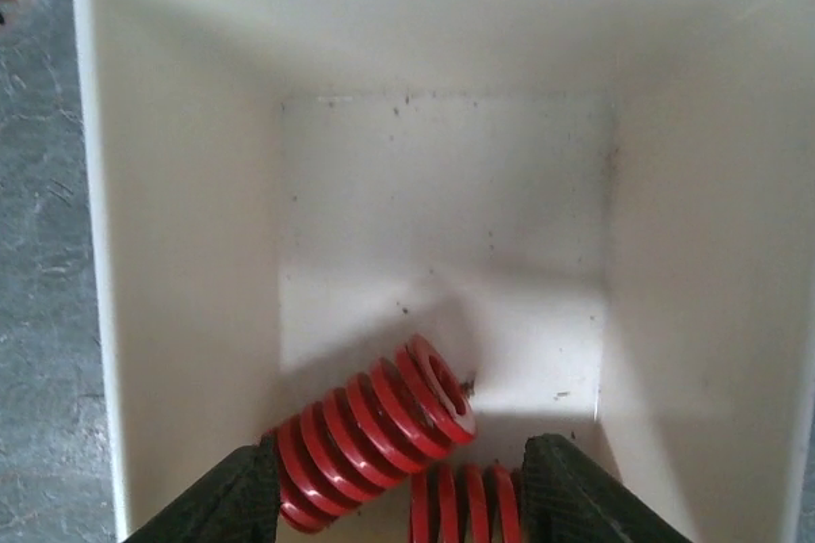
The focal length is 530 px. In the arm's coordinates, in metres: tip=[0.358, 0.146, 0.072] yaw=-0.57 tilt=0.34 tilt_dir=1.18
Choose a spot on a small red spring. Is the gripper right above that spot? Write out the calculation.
Small red spring: at (378, 429)
Where the gripper would land: (396, 412)
Error right in the image ≈ -0.005 m
Error up in the image ≈ -0.004 m
Image right, in the arm's axes = (cos(yaw), sin(yaw)) = (cos(-0.57), sin(-0.57)) = (0.842, -0.540)
Image up, in the arm's axes = (-sin(yaw), cos(yaw)) = (0.540, 0.842)
Move = error right × image right + error up × image up = -0.005 × (0.842, -0.540) + (-0.004) × (0.540, 0.842) = (-0.006, -0.001) m
Target = tip + move = (0.358, 0.146) + (-0.006, -0.001) = (0.352, 0.145) m
Length of the move = √((-0.006)² + (-0.001)²) = 0.006 m
Lined up (within 0.02 m)? 0.006 < 0.02, so yes
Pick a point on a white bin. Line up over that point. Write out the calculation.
White bin: at (543, 167)
Where the gripper would land: (396, 412)
Error right in the image ≈ 0.038 m
Error up in the image ≈ 0.058 m
Image right, in the arm's axes = (cos(yaw), sin(yaw)) = (cos(-0.57), sin(-0.57)) = (0.842, -0.540)
Image up, in the arm's axes = (-sin(yaw), cos(yaw)) = (0.540, 0.842)
Move = error right × image right + error up × image up = 0.038 × (0.842, -0.540) + 0.058 × (0.540, 0.842) = (0.063, 0.028) m
Target = tip + move = (0.358, 0.146) + (0.063, 0.028) = (0.421, 0.174) m
Length of the move = √(0.063² + 0.028²) = 0.069 m
Lined up to begin with (within 0.02 m)? 0.069 ≥ 0.02, so no
